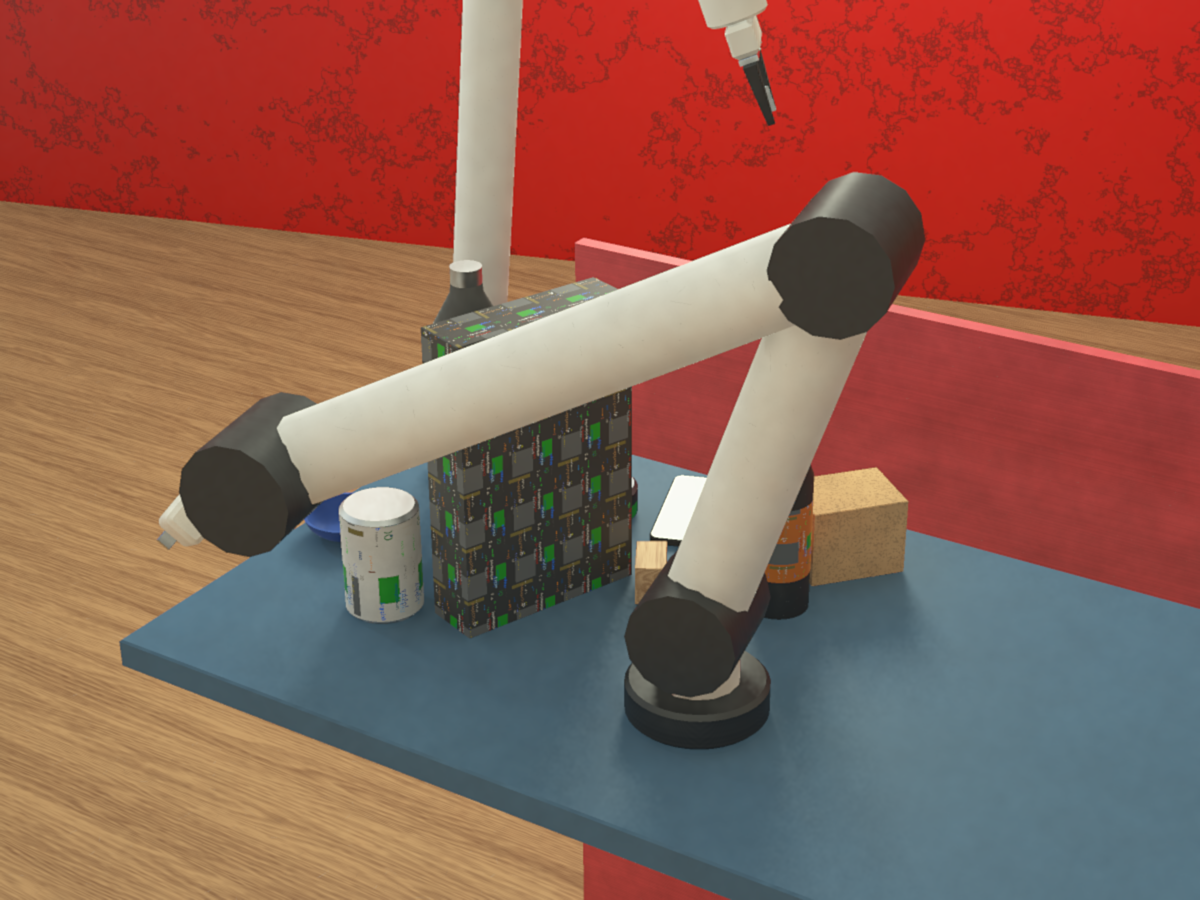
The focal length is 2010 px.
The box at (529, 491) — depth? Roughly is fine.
1.8 m
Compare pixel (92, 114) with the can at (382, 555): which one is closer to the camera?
The can at (382, 555)
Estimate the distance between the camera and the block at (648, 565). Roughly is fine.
1.9 m
